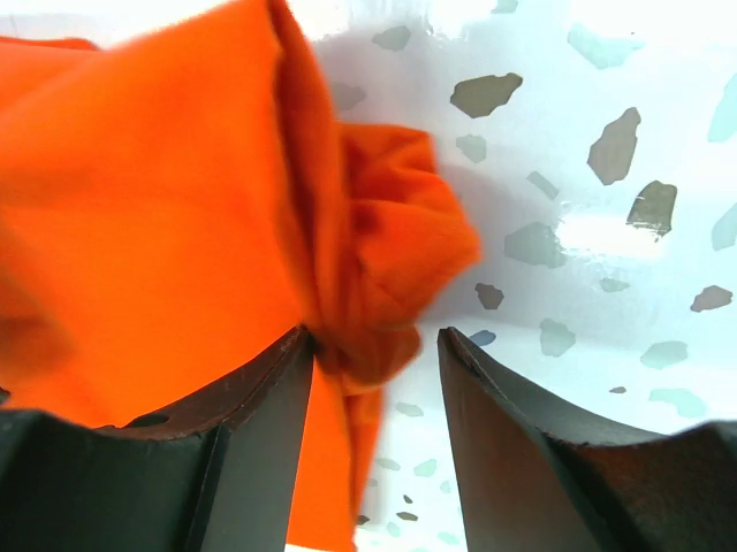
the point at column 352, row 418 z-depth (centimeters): 17
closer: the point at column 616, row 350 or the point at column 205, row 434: point at column 205, row 434
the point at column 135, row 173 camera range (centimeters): 13
